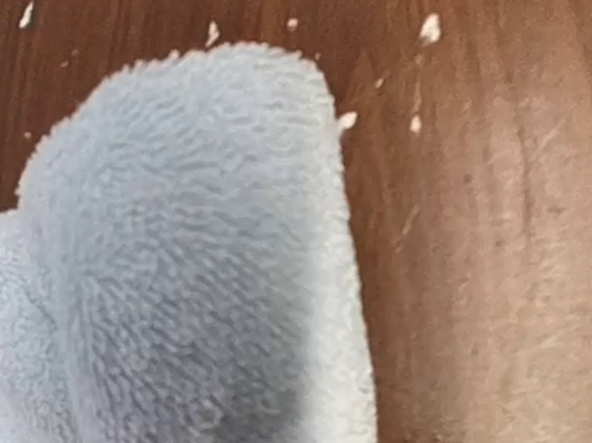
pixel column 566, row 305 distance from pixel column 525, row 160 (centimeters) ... 3.4
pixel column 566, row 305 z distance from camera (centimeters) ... 10.3
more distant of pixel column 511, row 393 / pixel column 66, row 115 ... pixel column 66, row 115
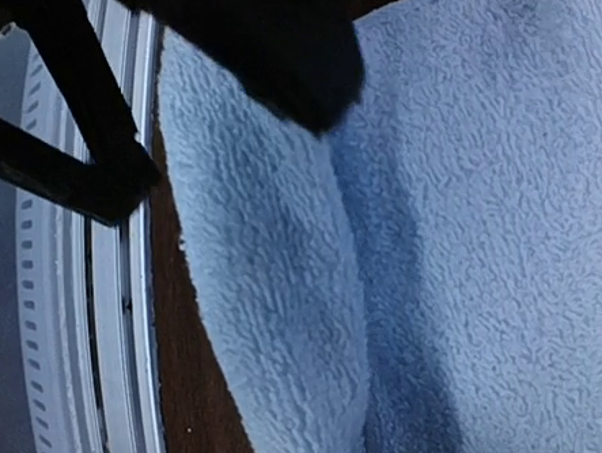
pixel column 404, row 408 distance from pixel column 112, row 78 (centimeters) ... 10.1
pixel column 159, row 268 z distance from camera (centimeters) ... 16.0
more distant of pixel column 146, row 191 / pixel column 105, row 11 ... pixel column 105, row 11
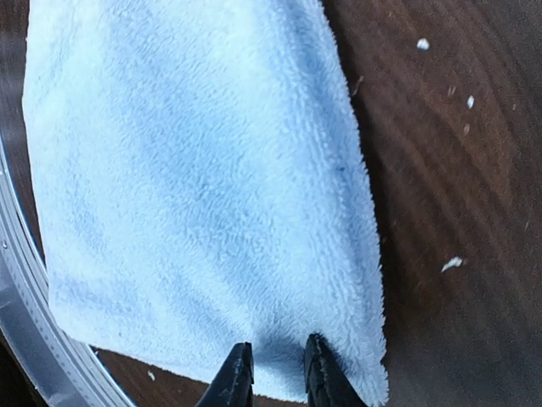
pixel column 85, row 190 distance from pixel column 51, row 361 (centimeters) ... 30.9
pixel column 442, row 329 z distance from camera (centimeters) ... 8.1
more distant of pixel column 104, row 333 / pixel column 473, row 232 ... pixel column 104, row 333
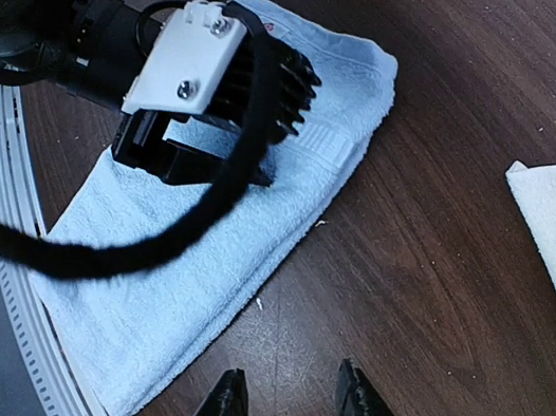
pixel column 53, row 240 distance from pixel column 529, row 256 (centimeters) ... 39.8
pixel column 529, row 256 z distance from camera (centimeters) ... 18.3
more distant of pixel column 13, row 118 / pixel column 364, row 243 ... pixel column 13, row 118
